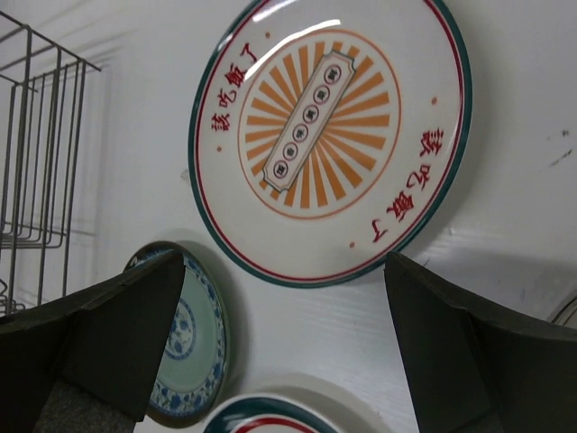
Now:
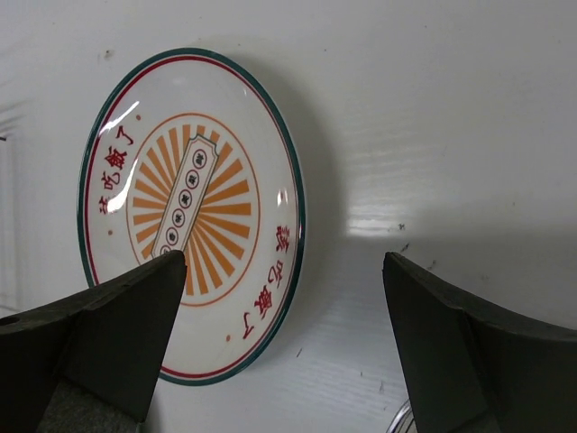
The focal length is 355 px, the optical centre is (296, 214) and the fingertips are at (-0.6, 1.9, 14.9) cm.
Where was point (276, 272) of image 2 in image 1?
[419, 176]
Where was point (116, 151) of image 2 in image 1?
[237, 68]
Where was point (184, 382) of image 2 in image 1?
[292, 285]
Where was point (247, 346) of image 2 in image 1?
[377, 250]
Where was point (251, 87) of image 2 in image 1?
out of view
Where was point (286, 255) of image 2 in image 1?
[436, 158]
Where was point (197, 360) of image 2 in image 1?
[310, 265]
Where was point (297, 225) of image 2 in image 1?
[460, 121]
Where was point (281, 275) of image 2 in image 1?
[428, 177]
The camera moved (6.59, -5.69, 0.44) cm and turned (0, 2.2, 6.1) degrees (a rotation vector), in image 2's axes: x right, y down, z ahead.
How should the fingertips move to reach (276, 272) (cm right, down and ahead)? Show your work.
Same point in image 1: (419, 176)
Lens distortion: small
Corrected for the turn = (419, 176) rotated by (0, -2.2, -6.1) degrees = (399, 164)
Shift in x = 399 - 276 = 123 px
Pixels from centre = 399 - 296 = 103 px
Depth = (focal length * move right - pixels from centre * move ahead) / shift = (355 * 6.59 - 103 * 0.44) / 123 = (2339.45 - 45.32) / 123 = 2294.13 / 123 = 18.7 cm
Right of the camera = (x - centre x) * depth / focal length = (276 - 296) * 18.7 / 355 = -1.1 cm
Down from the camera = (y - centre y) * depth / focal length = (272 - 214) * 18.7 / 355 = 3.1 cm
Offset = (right, down, depth) - fingertips = (-1.1, 3.1, 18.7) - (-0.6, 1.9, 14.9) = (-0.5, 1.2, 3.8) cm
Would the fingertips close on that exact spot? no
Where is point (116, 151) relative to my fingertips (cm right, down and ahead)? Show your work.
Same point in image 1: (237, 68)
Lens distortion: small
Corrected for the turn = (237, 68) rotated by (0, -2.2, -6.1) degrees = (208, 75)
Shift in x = 208 - 116 = 92 px
Pixels from centre = 208 - 296 = -88 px
Depth = (focal length * move right - pixels from centre * move ahead) / shift = (355 * 6.59 - (-88) * 0.44) / 92 = (2339.45 - (-38.72)) / 92 = 2378.17 / 92 = 25.8 cm
Right of the camera = (x - centre x) * depth / focal length = (116 - 296) * 25.8 / 355 = -13.1 cm
Down from the camera = (y - centre y) * depth / focal length = (151 - 214) * 25.8 / 355 = -4.6 cm
Offset = (right, down, depth) - fingertips = (-13.1, -4.6, 25.8) - (-0.6, 1.9, 14.9) = (-12.5, -6.5, 10.9) cm
Would the fingertips close on that exact spot? no
